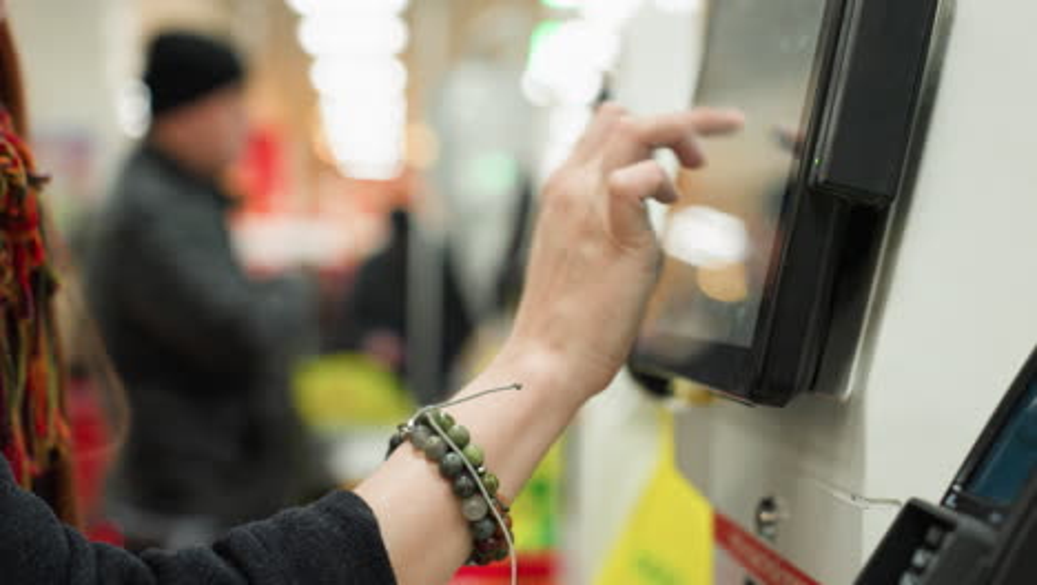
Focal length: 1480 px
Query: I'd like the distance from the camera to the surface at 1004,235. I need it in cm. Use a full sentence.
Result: The camera is separated from the surface at 1004,235 by 104 cm.
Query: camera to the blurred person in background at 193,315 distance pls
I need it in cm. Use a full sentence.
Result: The blurred person in background at 193,315 appears at a camera distance of 262 cm.
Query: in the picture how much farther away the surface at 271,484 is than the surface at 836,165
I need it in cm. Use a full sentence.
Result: Relative to the camera, the surface at 271,484 is deeper than the surface at 836,165 by 184 cm.
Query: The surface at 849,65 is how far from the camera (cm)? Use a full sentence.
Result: In this image, the depth of the surface at 849,65 is roughly 109 cm.
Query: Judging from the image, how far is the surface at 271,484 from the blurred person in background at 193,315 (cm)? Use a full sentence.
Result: The actual distance between the surface at 271,484 and the blurred person in background at 193,315 is close to 46 cm.
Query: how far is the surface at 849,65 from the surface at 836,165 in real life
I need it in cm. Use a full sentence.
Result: The segment joining the surface at 836,165 and the surface at 849,65 has a length of 7 cm.
